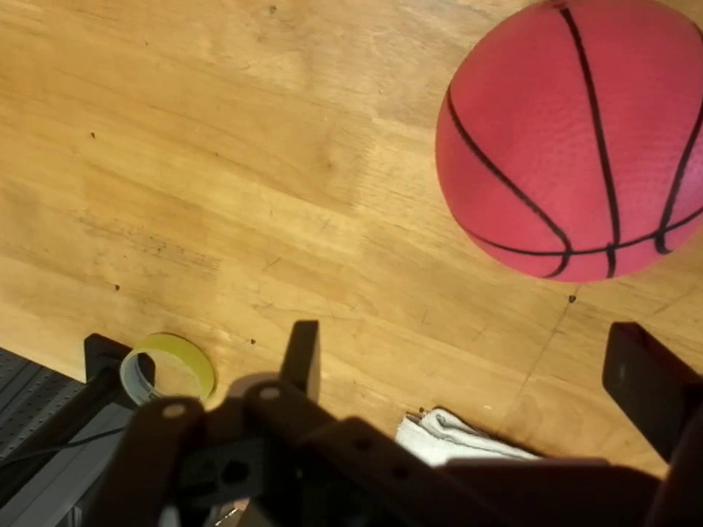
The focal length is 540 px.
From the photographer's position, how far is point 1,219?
0.51 metres

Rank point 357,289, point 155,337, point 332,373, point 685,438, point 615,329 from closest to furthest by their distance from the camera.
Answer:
point 685,438 < point 615,329 < point 357,289 < point 332,373 < point 155,337

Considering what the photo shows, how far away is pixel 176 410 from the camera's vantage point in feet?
0.35

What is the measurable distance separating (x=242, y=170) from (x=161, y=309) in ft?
0.57

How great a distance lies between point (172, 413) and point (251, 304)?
1.174ft

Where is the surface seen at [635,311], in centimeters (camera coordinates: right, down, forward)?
(19.1, 3.2, 35.7)

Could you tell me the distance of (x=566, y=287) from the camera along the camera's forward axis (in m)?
0.36

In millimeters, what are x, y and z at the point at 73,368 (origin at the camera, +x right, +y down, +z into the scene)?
(-297, 113, 582)

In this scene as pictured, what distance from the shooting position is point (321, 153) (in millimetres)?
376

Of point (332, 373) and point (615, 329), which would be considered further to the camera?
point (332, 373)

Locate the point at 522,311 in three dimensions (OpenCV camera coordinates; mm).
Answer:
(123, 35, 384)

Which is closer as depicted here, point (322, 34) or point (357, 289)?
point (322, 34)

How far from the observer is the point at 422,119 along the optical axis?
0.34 m

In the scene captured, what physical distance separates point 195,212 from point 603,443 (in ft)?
1.21

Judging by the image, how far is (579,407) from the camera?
1.329 ft

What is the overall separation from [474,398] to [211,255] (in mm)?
246

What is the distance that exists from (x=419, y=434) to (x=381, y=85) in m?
0.28

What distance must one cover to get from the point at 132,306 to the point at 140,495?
455 millimetres

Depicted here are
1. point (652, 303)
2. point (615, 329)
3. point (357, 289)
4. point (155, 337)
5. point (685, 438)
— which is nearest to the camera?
point (685, 438)

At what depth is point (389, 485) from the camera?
0.08 meters

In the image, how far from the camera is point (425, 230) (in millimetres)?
378

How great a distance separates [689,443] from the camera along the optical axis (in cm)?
9.0

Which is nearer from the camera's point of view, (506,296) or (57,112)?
(506,296)
